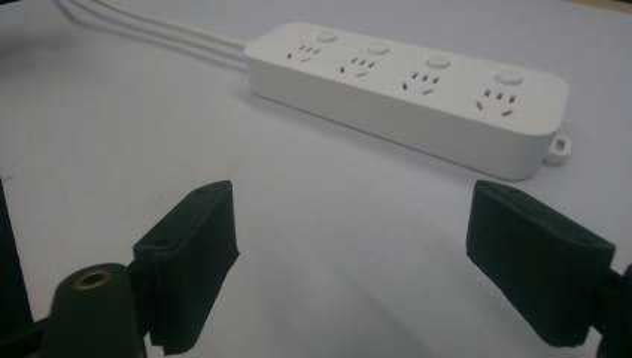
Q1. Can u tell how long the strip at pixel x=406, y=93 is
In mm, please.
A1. About 188 mm.

